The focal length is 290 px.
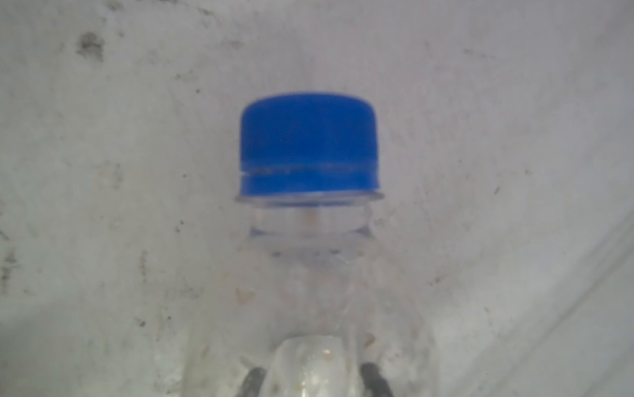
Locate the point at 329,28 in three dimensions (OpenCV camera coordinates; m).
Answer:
(0.004, -0.052, 0.099)

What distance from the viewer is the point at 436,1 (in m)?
0.102

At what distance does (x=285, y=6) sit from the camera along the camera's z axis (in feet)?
0.320

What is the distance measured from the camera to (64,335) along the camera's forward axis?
9.9 centimetres

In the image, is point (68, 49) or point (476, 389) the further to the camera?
point (476, 389)

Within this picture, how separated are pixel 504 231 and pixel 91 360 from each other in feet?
0.513

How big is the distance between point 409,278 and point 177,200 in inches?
3.42

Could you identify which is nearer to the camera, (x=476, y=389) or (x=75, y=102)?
(x=75, y=102)

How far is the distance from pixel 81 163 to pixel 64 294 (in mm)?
43

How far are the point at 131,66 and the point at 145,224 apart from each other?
4.8 cm

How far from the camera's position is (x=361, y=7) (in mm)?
100

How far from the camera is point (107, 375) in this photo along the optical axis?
0.101 metres

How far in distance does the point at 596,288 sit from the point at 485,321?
0.151 ft

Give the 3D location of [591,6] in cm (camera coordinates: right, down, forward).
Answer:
(9.5, -6.2, 10.7)

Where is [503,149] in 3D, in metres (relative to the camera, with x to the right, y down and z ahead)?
(0.067, -0.016, 0.108)

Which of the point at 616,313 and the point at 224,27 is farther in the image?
the point at 616,313

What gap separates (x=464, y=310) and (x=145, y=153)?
127 mm

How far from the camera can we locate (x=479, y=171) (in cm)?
10.8

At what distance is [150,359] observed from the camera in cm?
10.2

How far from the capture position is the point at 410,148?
105 mm

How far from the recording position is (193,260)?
0.101 meters
